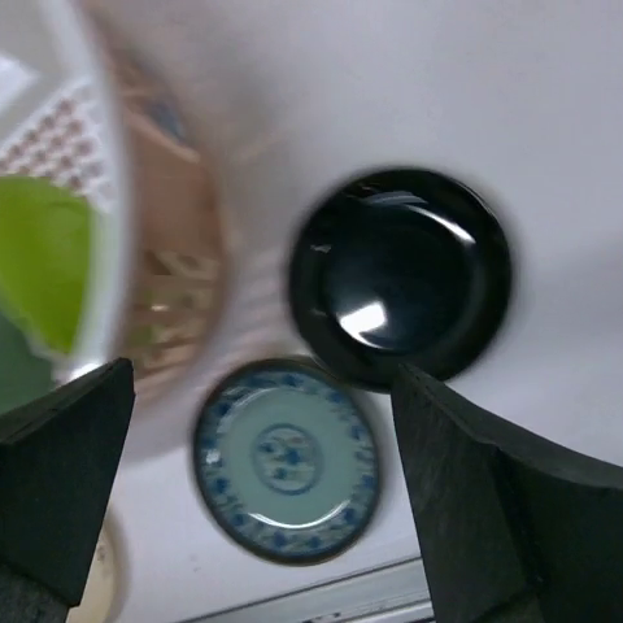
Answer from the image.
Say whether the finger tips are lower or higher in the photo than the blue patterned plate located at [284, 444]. higher
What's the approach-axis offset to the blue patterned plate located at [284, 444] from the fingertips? 8.5 centimeters
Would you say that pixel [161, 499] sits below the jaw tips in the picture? yes
